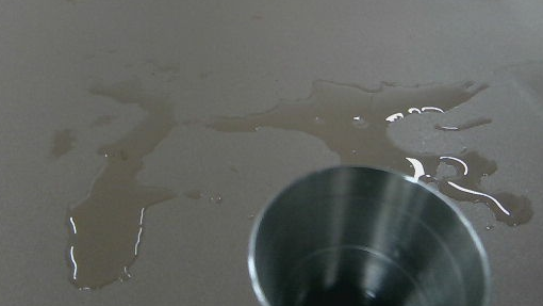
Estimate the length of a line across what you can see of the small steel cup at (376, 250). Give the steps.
Physical size ≈ 4.9 cm
Opposite edges: (248, 250), (484, 250)
Apparent size = 484 - 248 = 236 px
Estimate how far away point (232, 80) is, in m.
0.34
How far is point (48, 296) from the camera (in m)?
0.21
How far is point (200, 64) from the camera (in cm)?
34.9
